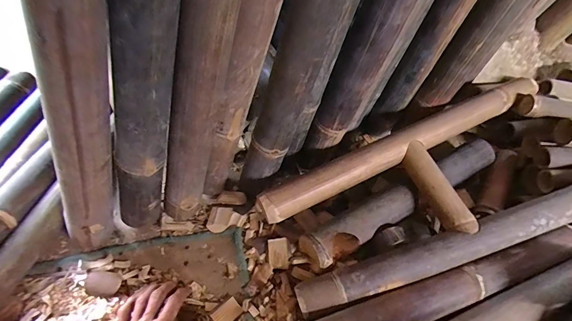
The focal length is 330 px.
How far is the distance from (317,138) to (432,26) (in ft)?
0.989

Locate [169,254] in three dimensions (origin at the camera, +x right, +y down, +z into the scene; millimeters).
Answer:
(-208, 169, 596)

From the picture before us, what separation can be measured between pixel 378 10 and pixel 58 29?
40.5 centimetres

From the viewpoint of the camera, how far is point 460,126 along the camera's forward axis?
680mm

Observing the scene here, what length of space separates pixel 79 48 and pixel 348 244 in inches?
20.37

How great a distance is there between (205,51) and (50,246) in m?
0.435

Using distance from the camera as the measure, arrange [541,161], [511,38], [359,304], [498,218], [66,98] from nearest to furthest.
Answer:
[66,98] < [359,304] < [498,218] < [541,161] < [511,38]

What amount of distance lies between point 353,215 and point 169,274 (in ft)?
1.115

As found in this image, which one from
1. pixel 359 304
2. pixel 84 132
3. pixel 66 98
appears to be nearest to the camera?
pixel 66 98

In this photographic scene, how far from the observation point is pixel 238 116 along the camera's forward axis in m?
0.544

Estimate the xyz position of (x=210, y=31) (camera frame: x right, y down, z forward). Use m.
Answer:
(-0.089, -0.152, 0.390)

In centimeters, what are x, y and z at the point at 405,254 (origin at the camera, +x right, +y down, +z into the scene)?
(19.6, 15.4, 54.5)

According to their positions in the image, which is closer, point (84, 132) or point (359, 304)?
point (84, 132)

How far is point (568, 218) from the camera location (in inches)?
22.77

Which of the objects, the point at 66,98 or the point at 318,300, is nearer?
the point at 66,98

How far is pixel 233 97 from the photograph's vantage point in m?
0.510

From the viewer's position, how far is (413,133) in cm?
66.5

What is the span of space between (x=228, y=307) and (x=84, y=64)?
0.415 metres

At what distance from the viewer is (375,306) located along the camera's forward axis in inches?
20.09

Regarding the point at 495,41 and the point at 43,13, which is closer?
the point at 43,13

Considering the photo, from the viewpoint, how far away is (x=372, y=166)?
628 millimetres

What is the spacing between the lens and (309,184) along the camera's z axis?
593 millimetres

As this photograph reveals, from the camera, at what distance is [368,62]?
0.541 metres
